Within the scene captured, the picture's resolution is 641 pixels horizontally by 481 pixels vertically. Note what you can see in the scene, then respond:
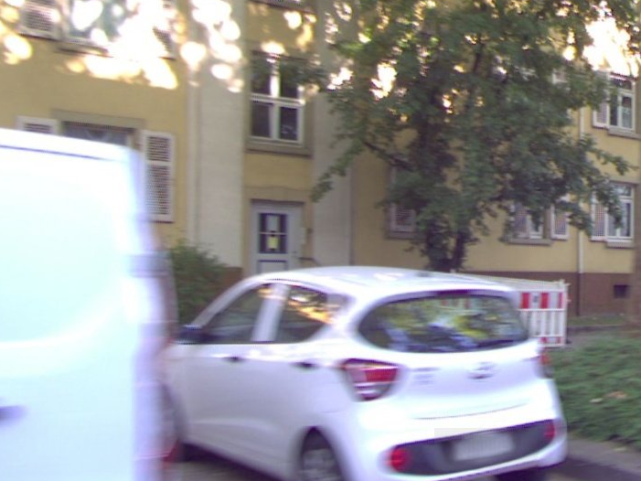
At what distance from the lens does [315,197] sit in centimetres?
1777

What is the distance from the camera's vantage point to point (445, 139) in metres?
18.9

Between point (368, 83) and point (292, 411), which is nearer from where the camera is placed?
point (292, 411)

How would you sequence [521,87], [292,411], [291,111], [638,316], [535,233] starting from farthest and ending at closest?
[535,233] → [291,111] → [521,87] → [638,316] → [292,411]

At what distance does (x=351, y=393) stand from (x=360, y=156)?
1487 cm

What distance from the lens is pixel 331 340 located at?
5518mm

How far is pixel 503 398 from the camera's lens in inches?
214

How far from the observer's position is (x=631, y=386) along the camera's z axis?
22.7ft

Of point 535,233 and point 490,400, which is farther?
point 535,233

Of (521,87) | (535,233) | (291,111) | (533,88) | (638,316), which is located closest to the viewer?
(638,316)

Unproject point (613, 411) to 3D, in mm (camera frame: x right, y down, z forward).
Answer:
(2264, 1289, 6790)

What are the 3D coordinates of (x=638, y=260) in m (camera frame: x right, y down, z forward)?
(2.94, 0.17, 8.09)

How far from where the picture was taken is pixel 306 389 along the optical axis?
5562 mm

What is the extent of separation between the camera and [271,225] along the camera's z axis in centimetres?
1899

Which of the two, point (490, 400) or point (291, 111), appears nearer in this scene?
point (490, 400)

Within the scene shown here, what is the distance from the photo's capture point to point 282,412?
230 inches

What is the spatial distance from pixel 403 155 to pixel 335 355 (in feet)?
50.1

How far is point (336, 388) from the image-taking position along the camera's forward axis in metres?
5.31

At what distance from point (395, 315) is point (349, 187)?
14223 millimetres

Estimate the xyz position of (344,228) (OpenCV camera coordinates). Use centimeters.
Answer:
(52, -26, 1941)

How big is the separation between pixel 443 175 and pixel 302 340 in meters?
12.2

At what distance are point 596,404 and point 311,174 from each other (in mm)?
12720

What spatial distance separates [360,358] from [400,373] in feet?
0.84
